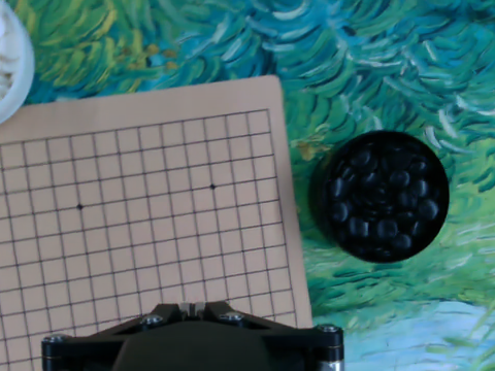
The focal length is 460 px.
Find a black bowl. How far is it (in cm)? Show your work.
Position in the image: (378, 196)
Endpoints: (325, 236), (439, 159)
Span in pixels = sqrt((439 - 325)**2 + (236 - 159)**2) = 138 px
Physical span ~ 13.5 cm
Distance = focal length * physical span / span in pixels = 460 * 13.5 / 138 = 45.0 cm
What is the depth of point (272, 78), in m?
0.488
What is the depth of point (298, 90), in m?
0.491
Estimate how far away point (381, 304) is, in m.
0.506
